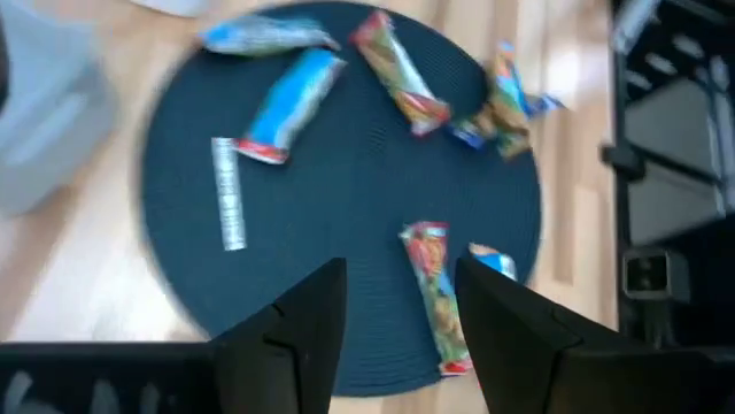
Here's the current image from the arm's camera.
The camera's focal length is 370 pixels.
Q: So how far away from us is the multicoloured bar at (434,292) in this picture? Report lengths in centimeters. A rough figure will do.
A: 31
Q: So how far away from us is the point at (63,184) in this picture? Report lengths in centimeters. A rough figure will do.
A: 28
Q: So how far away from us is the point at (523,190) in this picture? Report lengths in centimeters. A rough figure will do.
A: 39
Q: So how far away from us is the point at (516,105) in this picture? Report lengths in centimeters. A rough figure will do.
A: 37
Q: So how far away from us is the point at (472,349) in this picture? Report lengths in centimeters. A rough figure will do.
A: 9
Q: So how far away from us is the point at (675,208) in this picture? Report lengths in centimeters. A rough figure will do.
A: 171
